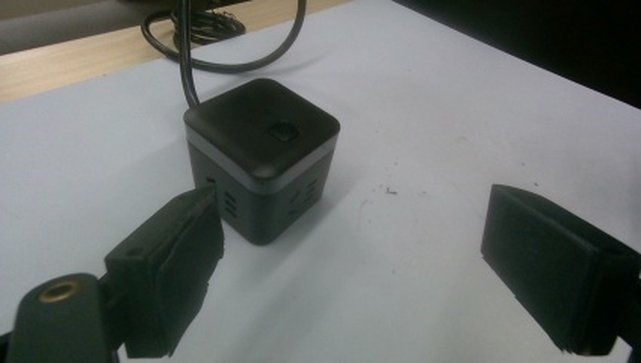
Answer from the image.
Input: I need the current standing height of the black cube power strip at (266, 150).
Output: approx. 0.058 m
